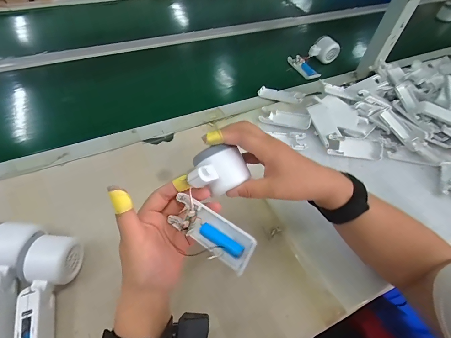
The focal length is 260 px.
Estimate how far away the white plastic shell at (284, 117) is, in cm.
54.6
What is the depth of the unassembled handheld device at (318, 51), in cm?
68.6
